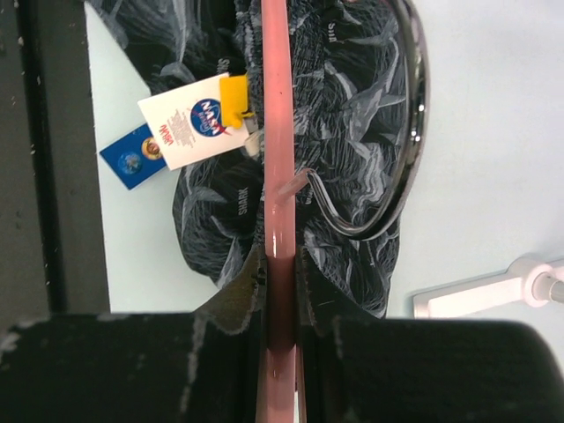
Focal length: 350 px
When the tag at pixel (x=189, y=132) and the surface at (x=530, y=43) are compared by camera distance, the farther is the surface at (x=530, y=43).
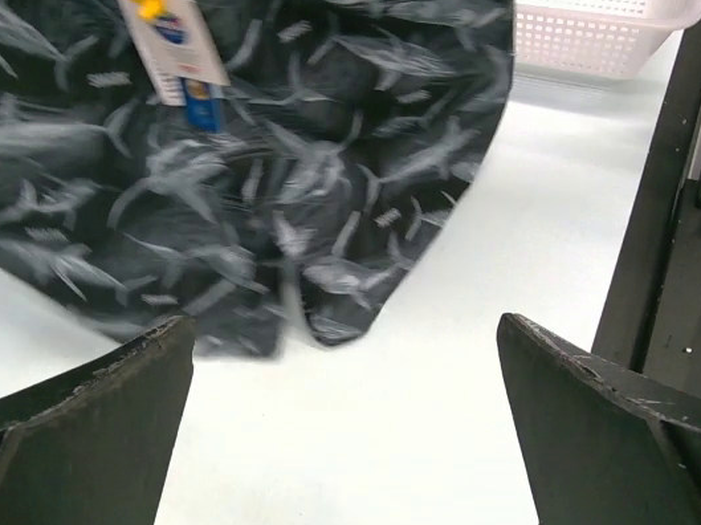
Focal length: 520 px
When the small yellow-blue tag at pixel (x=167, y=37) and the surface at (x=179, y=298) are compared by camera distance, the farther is the surface at (x=179, y=298).
